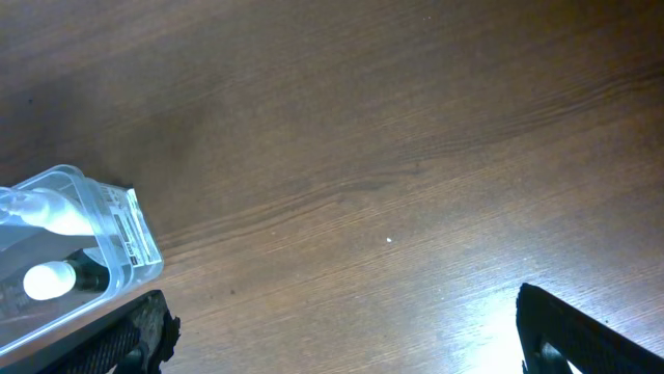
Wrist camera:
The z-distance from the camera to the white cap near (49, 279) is 0.28 m.
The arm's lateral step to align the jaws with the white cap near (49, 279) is 0.24 m left.
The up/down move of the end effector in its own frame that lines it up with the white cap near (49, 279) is 0.12 m down.
